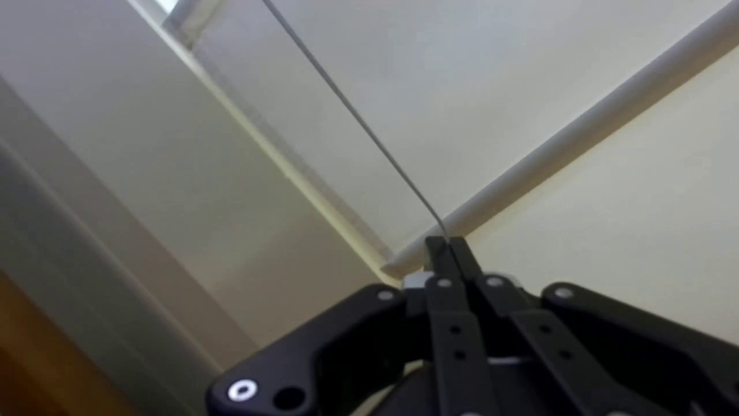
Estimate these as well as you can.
Between the surface at (x=272, y=65) and the surface at (x=141, y=241), which is nearer the lens?
Answer:
It's the surface at (x=272, y=65).
Depth check: which is nearer the camera, the surface at (x=634, y=132) or the surface at (x=260, y=75)?
Answer:
Pretty sure it's the surface at (x=634, y=132).
Which one's further back, the surface at (x=364, y=204) or the surface at (x=172, y=349)?
Answer:
The surface at (x=172, y=349) is further away.
At what distance from the camera does the surface at (x=173, y=399) appear?
Answer:
46.5 centimetres from the camera.
Quick check: how far is the surface at (x=172, y=349) from the surface at (x=141, y=241)?
Answer:
I'd say 12.2 centimetres.
